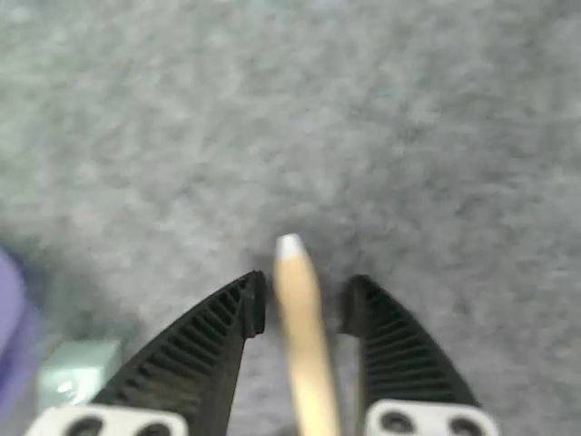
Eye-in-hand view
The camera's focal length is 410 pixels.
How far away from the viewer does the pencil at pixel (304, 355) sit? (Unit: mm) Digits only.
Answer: 120
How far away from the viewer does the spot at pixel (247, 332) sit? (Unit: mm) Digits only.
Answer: 109
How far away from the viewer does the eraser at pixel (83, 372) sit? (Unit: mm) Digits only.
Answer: 104
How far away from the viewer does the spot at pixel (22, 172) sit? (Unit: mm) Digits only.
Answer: 114
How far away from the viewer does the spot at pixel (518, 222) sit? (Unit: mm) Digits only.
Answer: 125
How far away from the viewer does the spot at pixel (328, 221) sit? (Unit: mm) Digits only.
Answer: 121
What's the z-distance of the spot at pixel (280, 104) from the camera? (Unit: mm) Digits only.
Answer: 116
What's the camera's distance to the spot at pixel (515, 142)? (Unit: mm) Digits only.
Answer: 121
